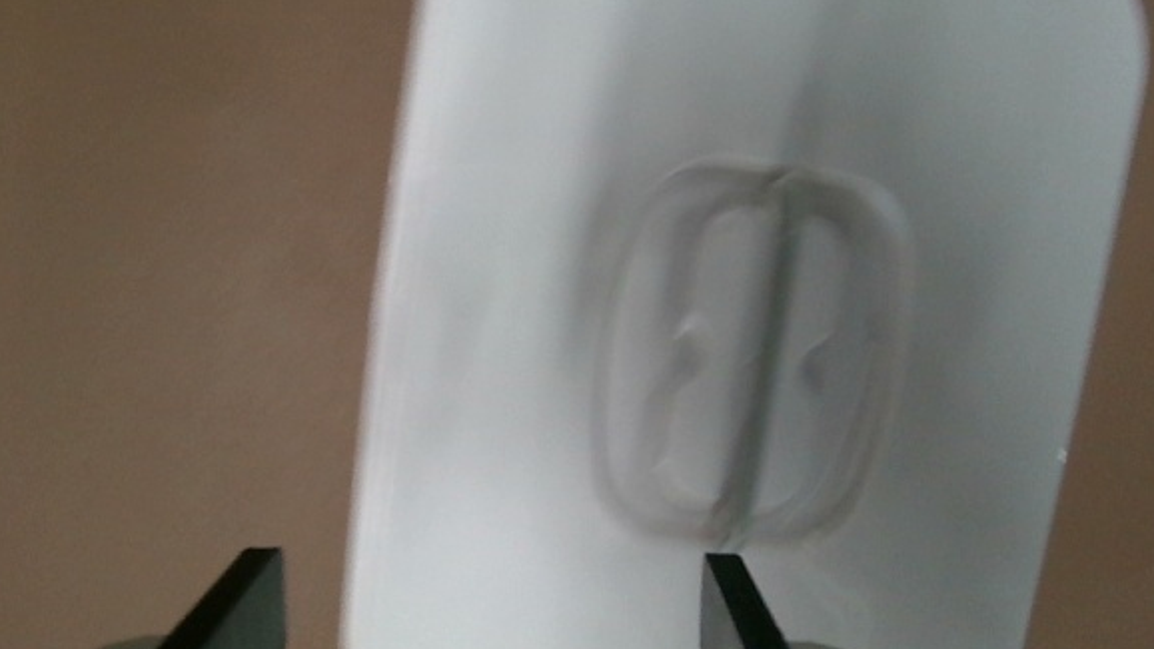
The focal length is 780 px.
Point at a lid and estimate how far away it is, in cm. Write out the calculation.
Position in the image: (538, 156)
Endpoints: (379, 258), (1084, 366)
Apparent size = √((1084 - 379)² + (366 - 258)²) = 713 px
Real size ≈ 21.7 cm
Distance = focal length × real size / apparent size = 780 × 21.7 / 713 = 23.7 cm
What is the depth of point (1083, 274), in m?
0.233
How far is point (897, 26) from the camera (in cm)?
22.1
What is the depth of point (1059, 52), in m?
0.225
